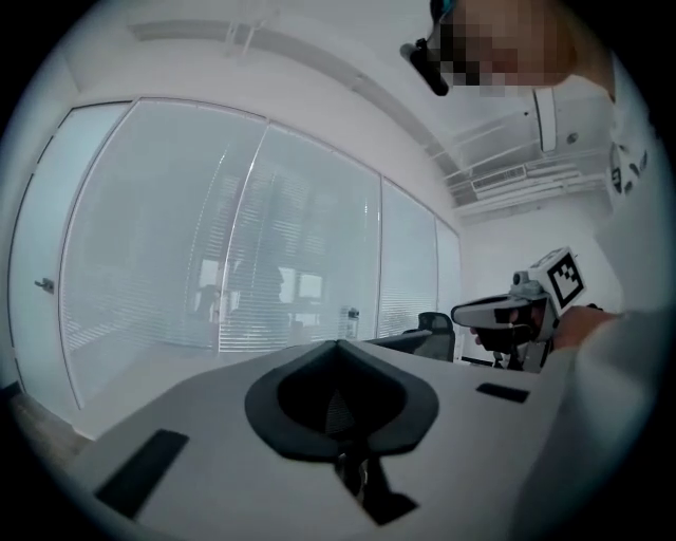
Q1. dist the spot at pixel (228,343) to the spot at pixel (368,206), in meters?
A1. 1.33 m.

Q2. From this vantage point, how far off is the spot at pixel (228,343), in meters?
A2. 0.66 m.

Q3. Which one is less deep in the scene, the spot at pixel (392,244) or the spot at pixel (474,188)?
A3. The spot at pixel (392,244).

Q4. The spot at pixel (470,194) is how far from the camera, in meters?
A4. 2.39 m.

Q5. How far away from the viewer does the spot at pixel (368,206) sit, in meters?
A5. 1.25 m.

